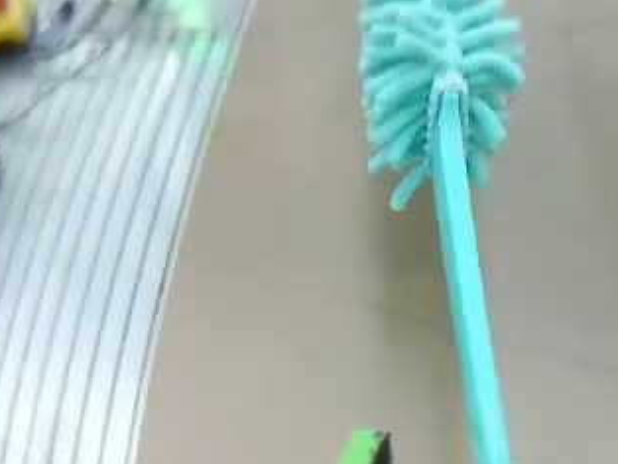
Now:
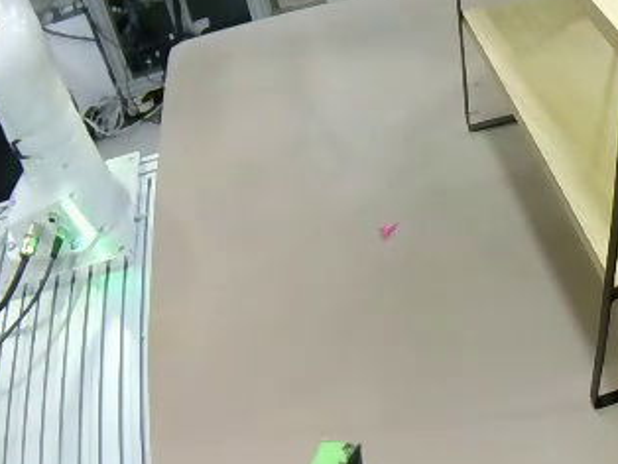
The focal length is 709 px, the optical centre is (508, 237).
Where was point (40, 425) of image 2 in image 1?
[73, 185]
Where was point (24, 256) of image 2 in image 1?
[109, 0]
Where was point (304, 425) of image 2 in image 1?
[346, 291]
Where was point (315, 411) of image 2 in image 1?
[364, 280]
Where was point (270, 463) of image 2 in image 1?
[297, 321]
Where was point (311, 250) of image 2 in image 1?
hidden
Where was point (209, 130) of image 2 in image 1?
out of view
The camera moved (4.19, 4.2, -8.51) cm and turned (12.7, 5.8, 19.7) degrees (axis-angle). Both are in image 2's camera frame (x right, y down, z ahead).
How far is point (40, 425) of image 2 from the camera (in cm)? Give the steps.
Match in image 1: (73, 185)
Lens distortion: too large to triangulate
Depth ≈ 72.7 cm
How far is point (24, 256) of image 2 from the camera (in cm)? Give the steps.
Match in image 1: (109, 0)
Lens distortion: too large to triangulate
Depth ≈ 83.9 cm
